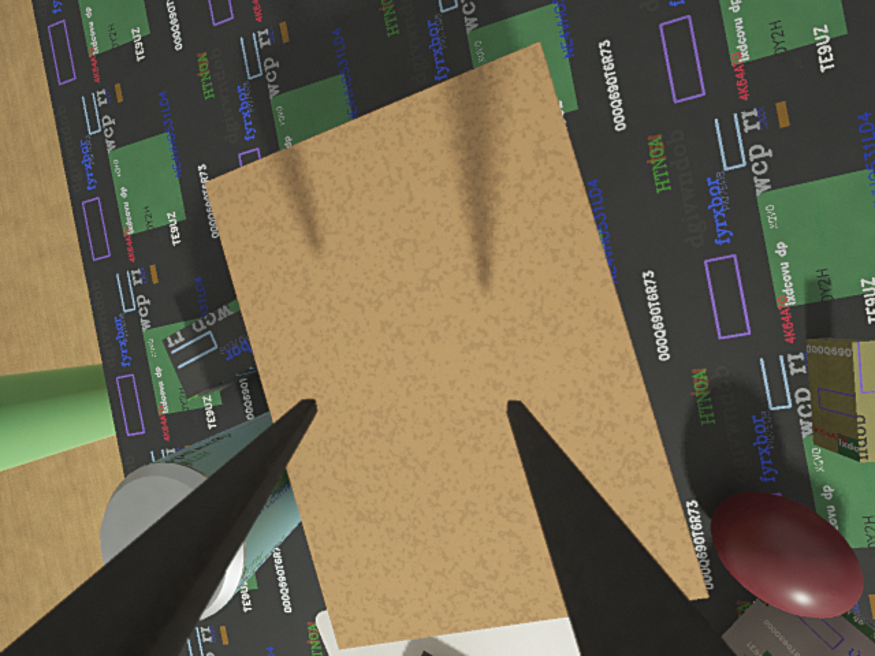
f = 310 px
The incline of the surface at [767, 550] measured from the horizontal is 50°.
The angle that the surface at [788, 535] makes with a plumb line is 39°.
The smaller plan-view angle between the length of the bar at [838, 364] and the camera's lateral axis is 85°.
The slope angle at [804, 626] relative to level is 90°.
